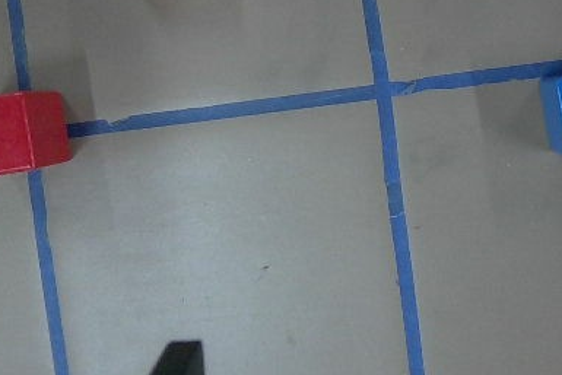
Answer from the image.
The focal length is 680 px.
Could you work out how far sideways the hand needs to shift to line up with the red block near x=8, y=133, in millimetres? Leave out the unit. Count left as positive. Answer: 228
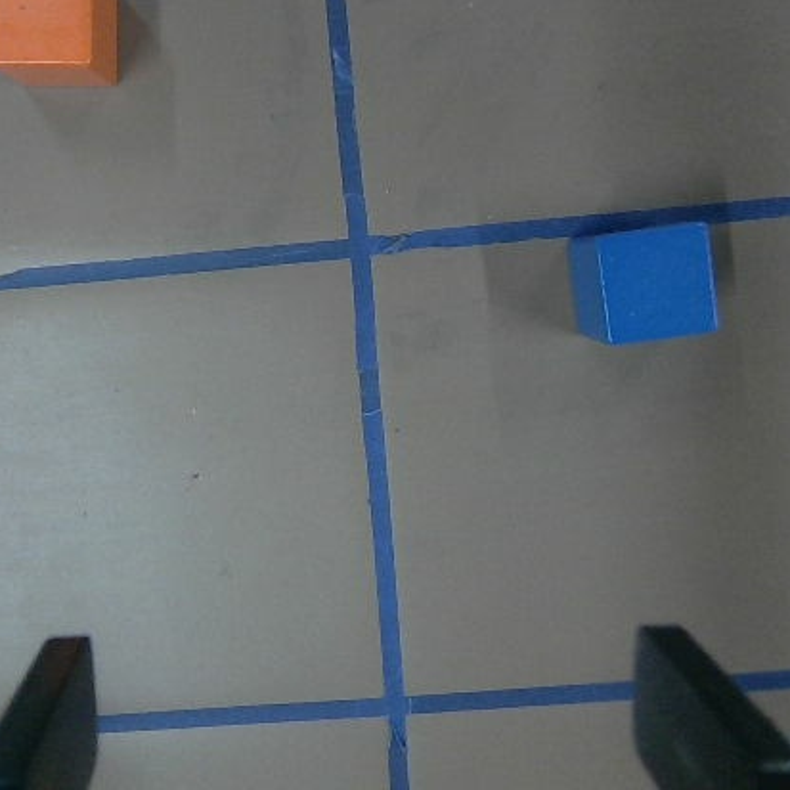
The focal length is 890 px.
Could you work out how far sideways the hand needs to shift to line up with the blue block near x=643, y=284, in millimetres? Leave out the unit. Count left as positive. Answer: -142
